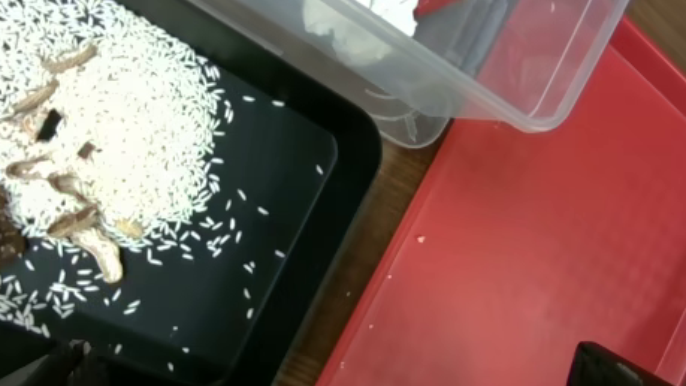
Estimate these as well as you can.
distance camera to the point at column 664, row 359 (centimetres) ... 40
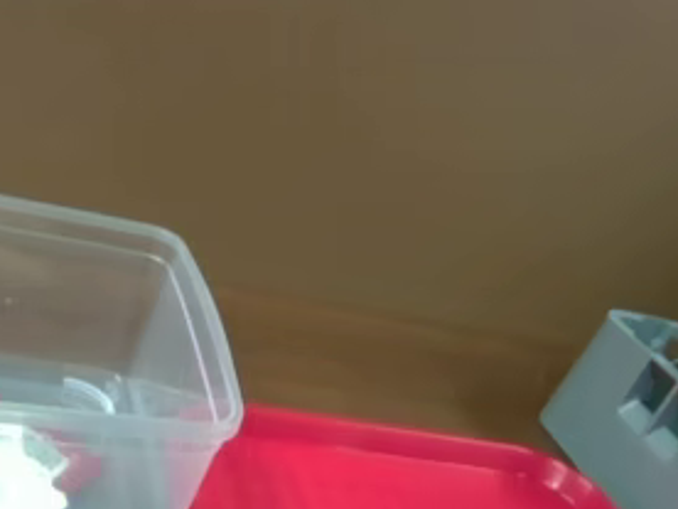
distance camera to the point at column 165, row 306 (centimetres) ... 42
